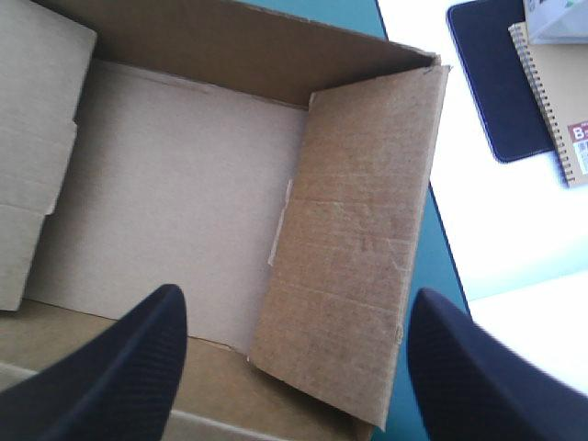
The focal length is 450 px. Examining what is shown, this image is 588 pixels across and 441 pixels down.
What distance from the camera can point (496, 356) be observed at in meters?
0.09

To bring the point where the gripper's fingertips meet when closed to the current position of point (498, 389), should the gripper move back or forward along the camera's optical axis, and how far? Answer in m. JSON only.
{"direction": "back", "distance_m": 0.047}

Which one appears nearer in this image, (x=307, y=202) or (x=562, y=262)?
(x=307, y=202)

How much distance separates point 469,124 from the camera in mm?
384

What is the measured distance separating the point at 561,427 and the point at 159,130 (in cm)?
31.2

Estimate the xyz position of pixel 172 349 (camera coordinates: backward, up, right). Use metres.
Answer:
(-0.108, -0.036, -0.028)

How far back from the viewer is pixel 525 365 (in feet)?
0.28

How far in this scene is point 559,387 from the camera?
76 millimetres

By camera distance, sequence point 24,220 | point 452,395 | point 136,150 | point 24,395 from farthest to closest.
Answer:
point 136,150 → point 24,220 → point 452,395 → point 24,395

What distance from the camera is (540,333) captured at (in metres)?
0.35

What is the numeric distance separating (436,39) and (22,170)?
13.00 inches

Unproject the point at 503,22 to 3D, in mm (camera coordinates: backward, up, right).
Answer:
(-394, 152, 181)

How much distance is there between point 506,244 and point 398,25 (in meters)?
0.20

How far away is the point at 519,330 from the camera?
14.01 inches

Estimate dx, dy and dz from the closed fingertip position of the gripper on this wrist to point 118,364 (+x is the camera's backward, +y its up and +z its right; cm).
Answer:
(4.2, 0.3, -3.2)

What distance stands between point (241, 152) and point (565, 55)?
0.28m

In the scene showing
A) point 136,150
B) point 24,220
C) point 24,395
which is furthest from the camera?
point 136,150

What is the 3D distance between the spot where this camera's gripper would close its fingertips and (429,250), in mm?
257

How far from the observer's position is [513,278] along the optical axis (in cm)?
36.4

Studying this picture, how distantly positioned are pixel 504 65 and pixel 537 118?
5.2cm

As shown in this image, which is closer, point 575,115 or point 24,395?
point 24,395

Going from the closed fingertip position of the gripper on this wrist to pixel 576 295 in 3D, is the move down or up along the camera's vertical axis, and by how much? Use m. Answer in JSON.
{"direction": "down", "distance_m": 0.043}

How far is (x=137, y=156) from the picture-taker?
32.8 centimetres

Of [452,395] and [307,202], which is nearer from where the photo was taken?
[452,395]

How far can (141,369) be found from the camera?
0.297ft

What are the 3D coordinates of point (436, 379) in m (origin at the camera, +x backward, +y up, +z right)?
(-0.101, -0.040, 0.032)

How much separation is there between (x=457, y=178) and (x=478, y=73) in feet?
0.30
